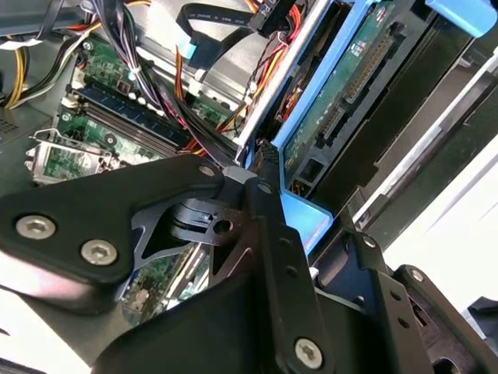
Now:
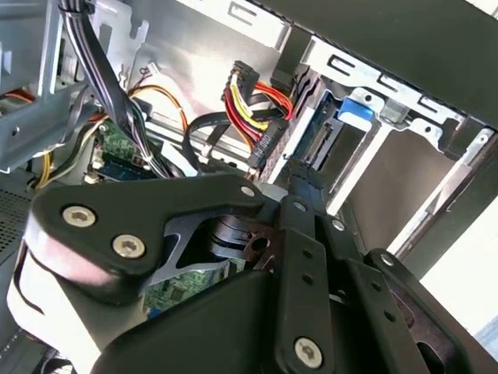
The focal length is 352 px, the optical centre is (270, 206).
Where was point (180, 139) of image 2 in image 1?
[171, 69]
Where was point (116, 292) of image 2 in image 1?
on the gripper
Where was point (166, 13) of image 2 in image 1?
out of view
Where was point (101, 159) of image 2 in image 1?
[83, 80]
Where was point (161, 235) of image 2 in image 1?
on the gripper
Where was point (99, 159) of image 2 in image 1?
[80, 80]
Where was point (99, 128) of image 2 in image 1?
[83, 45]
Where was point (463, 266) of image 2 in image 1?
[450, 239]
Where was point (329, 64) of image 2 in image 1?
out of view
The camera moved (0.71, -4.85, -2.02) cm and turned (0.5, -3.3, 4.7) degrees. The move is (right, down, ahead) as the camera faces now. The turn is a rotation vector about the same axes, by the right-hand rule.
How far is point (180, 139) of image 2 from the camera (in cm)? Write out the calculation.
Same point in image 1: (171, 69)
Lens distortion: small
Without the rotation = (171, 69) rotated by (-0.5, 3.3, -4.7) degrees = (182, 82)
Disparity in y = 82 − 139 = -57 px
Pixels from centre = 82 − 206 = -124 px
Depth = (focal length × move down − pixels from centre × move ahead) ÷ disparity = (352 × (-4.85) − (-124) × (-2.02)) ÷ (-57) = (-1707.2 − 250.48) ÷ (-57) = -1957.68 ÷ (-57) = 34.3 cm
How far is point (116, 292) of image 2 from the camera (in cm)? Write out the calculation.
Same point in image 1: it moves with the camera, so can't triangulate
Estimated depth ≈ 6.8 cm
